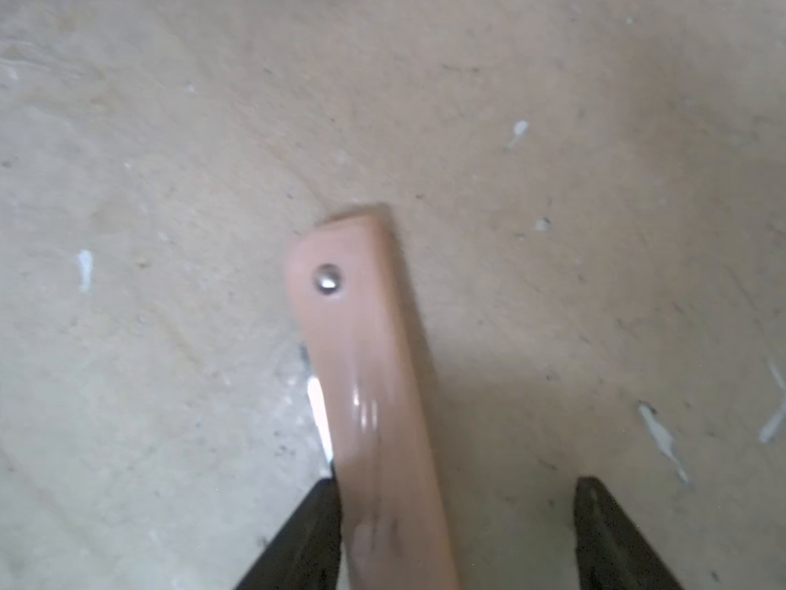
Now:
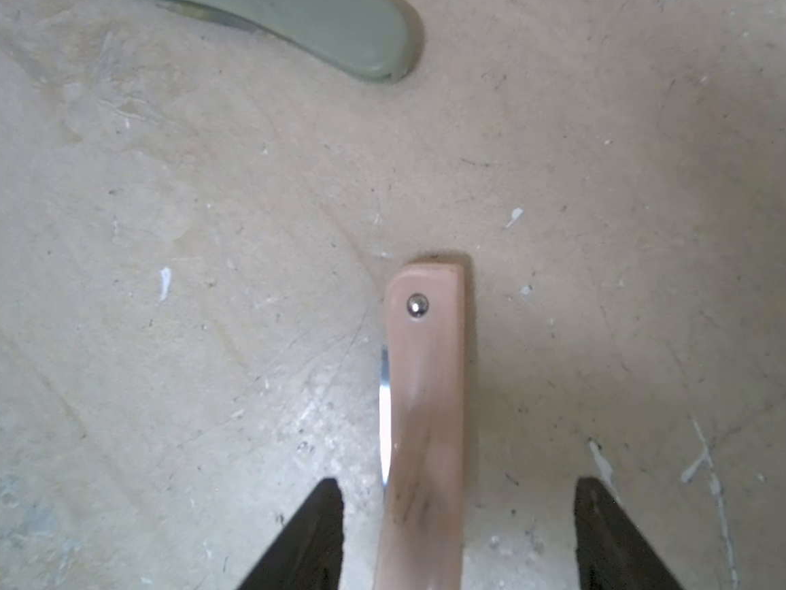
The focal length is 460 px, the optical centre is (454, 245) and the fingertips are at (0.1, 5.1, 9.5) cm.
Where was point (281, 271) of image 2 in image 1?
[229, 237]
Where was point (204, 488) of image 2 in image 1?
[166, 516]
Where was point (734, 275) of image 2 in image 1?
out of view
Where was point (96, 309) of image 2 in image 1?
[5, 312]
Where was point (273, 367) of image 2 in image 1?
[233, 358]
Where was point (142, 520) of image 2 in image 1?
[95, 563]
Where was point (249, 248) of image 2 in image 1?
[185, 213]
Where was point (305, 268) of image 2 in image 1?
[258, 230]
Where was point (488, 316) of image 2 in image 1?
[497, 264]
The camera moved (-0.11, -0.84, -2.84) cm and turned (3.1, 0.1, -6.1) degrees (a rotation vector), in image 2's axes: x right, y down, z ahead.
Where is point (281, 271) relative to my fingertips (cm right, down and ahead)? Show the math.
Same point in image 1: (229, 237)
Lens distortion: small
Corrected for the turn = (229, 237) rotated by (-3.1, -0.1, 6.1) degrees = (229, 238)
Shift in x = 229 - 281 = -52 px
Pixels from centre = 229 - 454 = -225 px
Depth = (focal length * move right - pixels from centre * move ahead) / shift = (460 * (-0.11) - (-225) * (-2.84)) / (-52) = (-50.6 - 639) / (-52) = -689.6 / (-52) = 13.3 cm
Right of the camera = (x - centre x) * depth / focal length = (281 - 454) * 13.3 / 460 = -5.0 cm
Down from the camera = (y - centre y) * depth / focal length = (271 - 245) * 13.3 / 460 = 0.8 cm
From the fingertips = (right, down, depth) - fingertips = (-5.0, 0.8, 13.3) - (0.1, 5.1, 9.5) = (-5.1, -4.3, 3.8) cm
Would closing now pinch that exact spot? no
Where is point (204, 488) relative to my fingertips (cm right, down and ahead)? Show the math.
Same point in image 1: (166, 516)
Lens distortion: small
Corrected for the turn = (166, 516) rotated by (-3.1, -0.1, 6.1) degrees = (126, 517)
Shift in x = 126 - 204 = -78 px
Pixels from centre = 126 - 454 = -328 px
Depth = (focal length * move right - pixels from centre * move ahead) / shift = (460 * (-0.11) - (-328) * (-2.84)) / (-78) = (-50.6 - 931.52) / (-78) = -982.12 / (-78) = 12.6 cm
Right of the camera: about -6.9 cm
Down from the camera: about 6.2 cm
From the fingertips = (right, down, depth) - fingertips = (-6.9, 6.2, 12.6) - (0.1, 5.1, 9.5) = (-7.0, 1.1, 3.1) cm
Would closing now pinch that exact spot? no
